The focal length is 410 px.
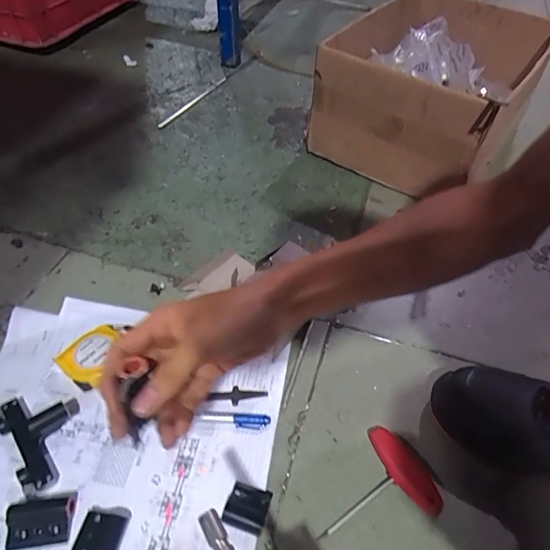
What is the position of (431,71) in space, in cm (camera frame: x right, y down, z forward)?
(26.9, -34.8, 69.6)

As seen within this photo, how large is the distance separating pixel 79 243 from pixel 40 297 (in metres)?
0.10

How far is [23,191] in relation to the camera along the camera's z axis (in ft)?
2.25

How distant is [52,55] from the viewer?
2.803 ft

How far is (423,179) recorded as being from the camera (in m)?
0.70

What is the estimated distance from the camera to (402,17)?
81.7cm

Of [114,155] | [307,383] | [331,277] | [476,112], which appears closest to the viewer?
[331,277]

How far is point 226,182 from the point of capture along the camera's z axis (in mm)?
732

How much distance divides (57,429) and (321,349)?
0.31m

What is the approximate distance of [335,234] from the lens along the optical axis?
2.155ft

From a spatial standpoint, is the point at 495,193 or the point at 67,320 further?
the point at 67,320

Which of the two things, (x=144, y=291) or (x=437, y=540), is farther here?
(x=144, y=291)

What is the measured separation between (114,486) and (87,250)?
1.094ft

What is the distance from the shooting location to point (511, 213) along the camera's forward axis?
34.7 centimetres

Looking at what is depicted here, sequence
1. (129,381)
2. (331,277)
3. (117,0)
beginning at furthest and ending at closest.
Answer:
1. (117,0)
2. (331,277)
3. (129,381)

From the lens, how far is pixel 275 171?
2.457 feet

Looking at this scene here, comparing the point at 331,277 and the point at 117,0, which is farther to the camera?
the point at 117,0

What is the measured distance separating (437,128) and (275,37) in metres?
0.66

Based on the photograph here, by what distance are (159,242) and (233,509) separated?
15.07 inches

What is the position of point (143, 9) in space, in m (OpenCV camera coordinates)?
(-0.339, -0.685, 1.066)

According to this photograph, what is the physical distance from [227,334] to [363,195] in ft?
1.58

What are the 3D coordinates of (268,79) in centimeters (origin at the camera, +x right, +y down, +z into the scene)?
(-1.5, -44.7, 93.8)

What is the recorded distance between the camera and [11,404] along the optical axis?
1.485 ft
